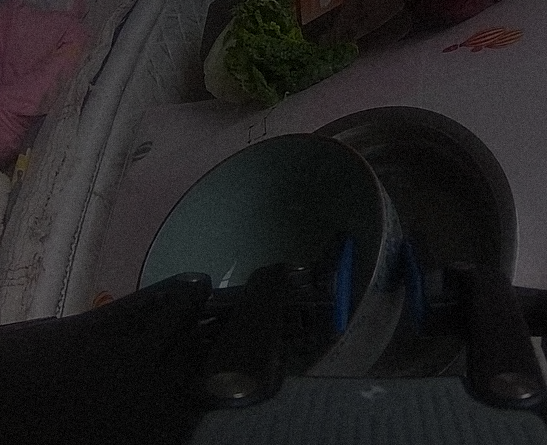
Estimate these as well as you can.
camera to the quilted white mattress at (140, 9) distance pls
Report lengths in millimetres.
~737 millimetres
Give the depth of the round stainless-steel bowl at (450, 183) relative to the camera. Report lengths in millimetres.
~232 millimetres
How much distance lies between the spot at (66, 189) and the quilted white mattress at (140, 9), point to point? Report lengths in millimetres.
~349 millimetres
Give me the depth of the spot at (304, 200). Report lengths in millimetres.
~190 millimetres
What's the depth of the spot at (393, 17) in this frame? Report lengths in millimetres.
~436 millimetres
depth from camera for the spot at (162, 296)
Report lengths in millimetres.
~95 millimetres
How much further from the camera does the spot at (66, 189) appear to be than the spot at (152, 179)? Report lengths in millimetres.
~96 millimetres
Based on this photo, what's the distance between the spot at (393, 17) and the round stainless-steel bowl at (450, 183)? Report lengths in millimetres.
~275 millimetres
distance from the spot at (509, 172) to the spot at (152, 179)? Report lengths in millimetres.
~354 millimetres
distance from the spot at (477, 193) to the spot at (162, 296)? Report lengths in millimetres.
~168 millimetres
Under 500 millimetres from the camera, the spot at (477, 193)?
Yes
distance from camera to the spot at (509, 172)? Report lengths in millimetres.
~240 millimetres
